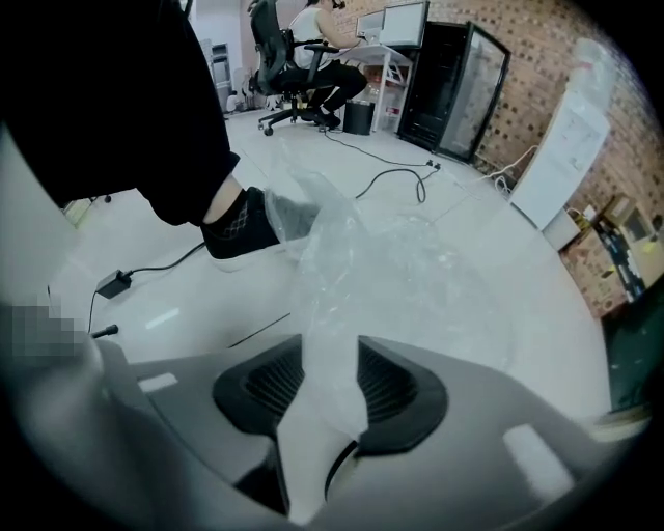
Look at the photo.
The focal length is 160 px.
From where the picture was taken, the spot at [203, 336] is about 8.1 in away.
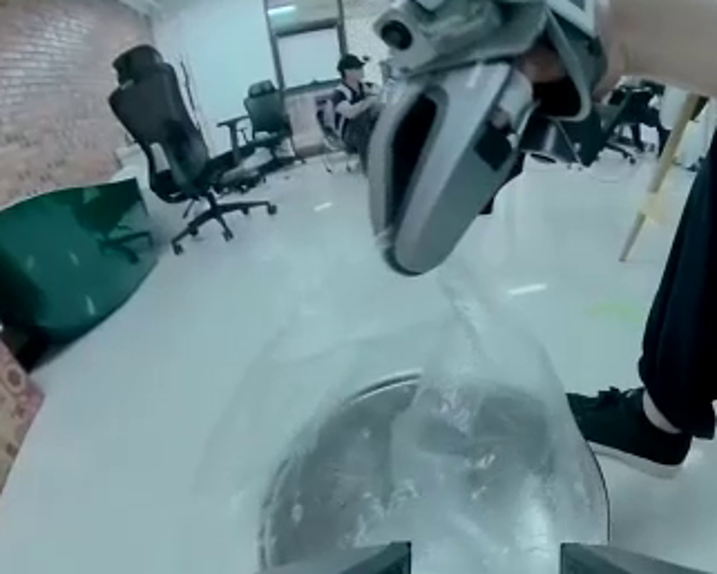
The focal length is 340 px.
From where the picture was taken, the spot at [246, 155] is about 89.6 in away.
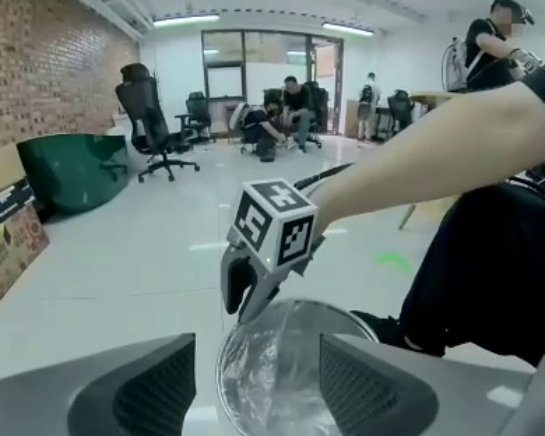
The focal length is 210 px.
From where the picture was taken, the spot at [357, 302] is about 28.1 in away.
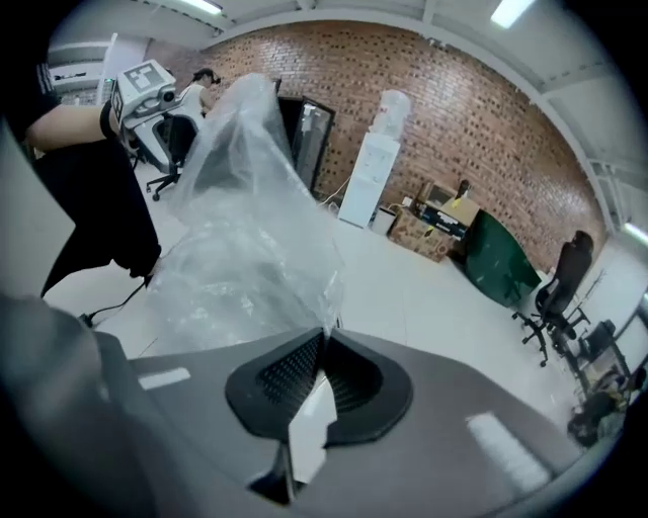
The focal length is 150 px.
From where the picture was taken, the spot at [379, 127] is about 42.1 in away.
